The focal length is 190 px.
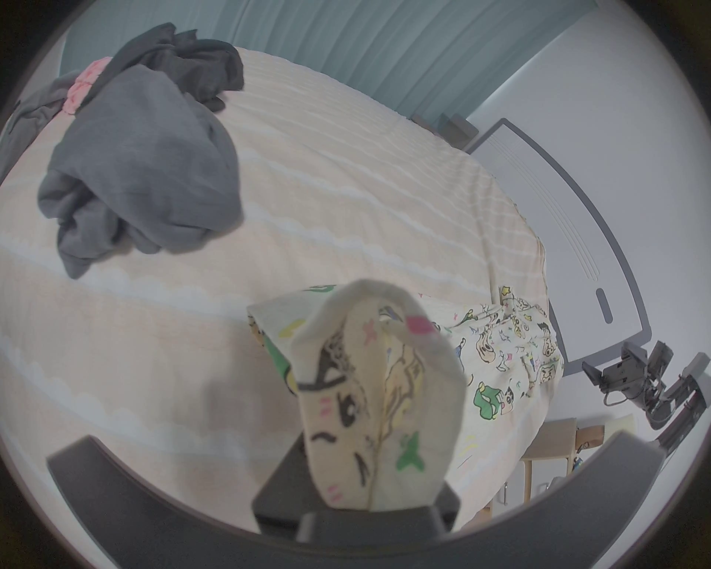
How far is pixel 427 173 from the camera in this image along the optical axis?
42.8 cm

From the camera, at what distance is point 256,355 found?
0.100 metres

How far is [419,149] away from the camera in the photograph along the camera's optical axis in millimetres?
541

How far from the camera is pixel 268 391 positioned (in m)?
0.094

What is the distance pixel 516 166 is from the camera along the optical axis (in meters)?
0.798

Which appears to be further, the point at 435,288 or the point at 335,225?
the point at 435,288

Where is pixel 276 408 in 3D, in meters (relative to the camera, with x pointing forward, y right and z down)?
(0.092, -0.044, 0.069)

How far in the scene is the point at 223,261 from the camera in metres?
0.111

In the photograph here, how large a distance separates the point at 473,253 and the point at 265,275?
1.199ft

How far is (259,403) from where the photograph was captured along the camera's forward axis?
0.088 meters

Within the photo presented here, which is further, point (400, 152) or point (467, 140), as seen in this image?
point (467, 140)

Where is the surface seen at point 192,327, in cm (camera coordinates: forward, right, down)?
(8.7, -9.1, 2.4)

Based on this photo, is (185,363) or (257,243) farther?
(257,243)

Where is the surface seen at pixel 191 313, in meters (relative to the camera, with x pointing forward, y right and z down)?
(0.089, -0.094, 0.017)

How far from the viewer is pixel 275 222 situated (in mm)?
142

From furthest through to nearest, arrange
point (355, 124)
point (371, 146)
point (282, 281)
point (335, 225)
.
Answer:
1. point (355, 124)
2. point (371, 146)
3. point (335, 225)
4. point (282, 281)

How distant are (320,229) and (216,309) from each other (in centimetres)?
10.3

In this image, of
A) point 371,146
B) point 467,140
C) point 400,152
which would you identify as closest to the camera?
point 371,146

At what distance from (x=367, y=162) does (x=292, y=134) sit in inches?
4.79

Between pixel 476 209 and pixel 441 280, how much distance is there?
0.433 metres

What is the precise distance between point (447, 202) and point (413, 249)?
0.877ft

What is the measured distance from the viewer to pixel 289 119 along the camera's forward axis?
0.771ft

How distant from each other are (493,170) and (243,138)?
135.3 cm
